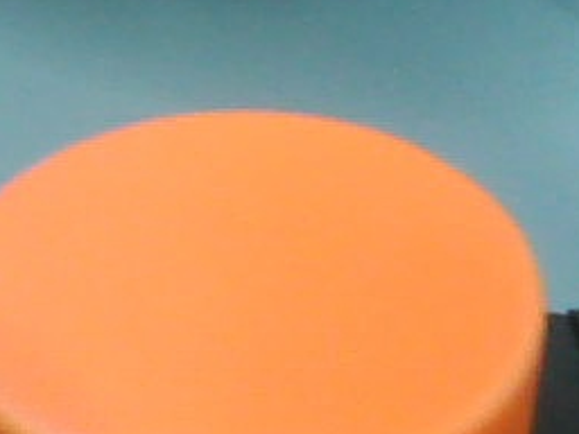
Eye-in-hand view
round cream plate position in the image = no round cream plate in this image
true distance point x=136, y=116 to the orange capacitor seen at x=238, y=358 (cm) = 132
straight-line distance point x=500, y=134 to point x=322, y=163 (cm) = 128
